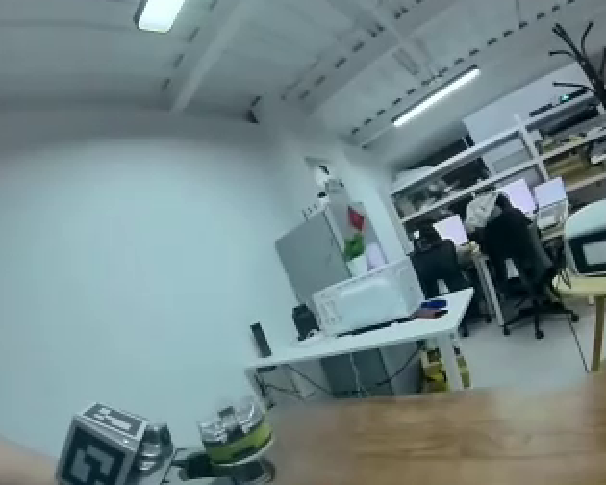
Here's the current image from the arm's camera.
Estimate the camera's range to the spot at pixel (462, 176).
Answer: 4274 mm
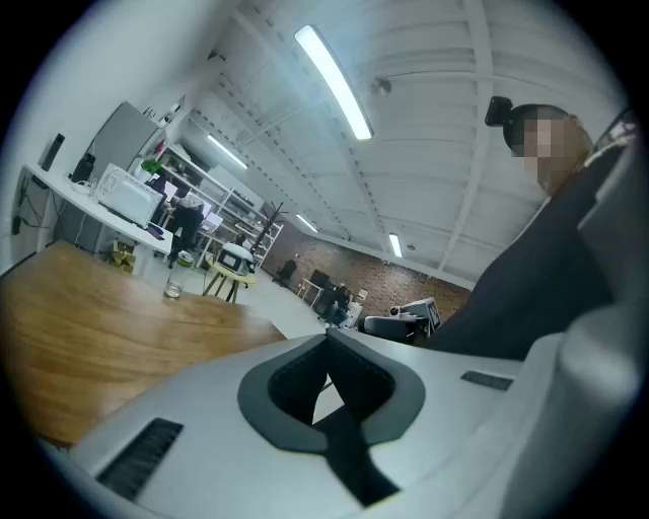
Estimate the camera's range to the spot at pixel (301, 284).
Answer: 5406 mm
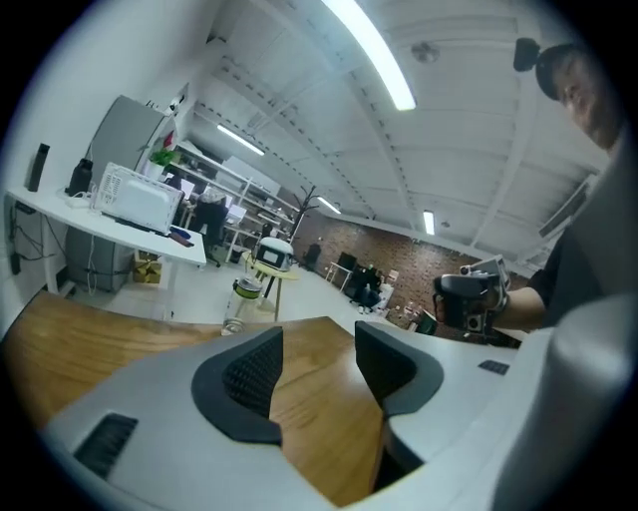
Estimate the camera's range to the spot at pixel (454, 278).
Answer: 179 mm
